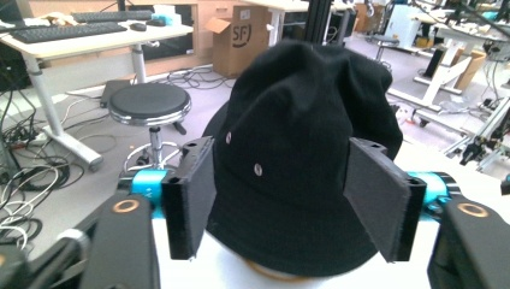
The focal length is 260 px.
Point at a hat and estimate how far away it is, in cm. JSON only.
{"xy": [301, 149], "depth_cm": 21.6}
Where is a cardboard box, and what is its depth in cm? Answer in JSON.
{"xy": [241, 36], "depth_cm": 240.8}
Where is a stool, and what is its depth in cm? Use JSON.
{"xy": [149, 104], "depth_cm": 100.0}
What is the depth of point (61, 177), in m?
1.278
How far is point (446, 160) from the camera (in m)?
0.591
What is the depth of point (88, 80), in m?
1.522
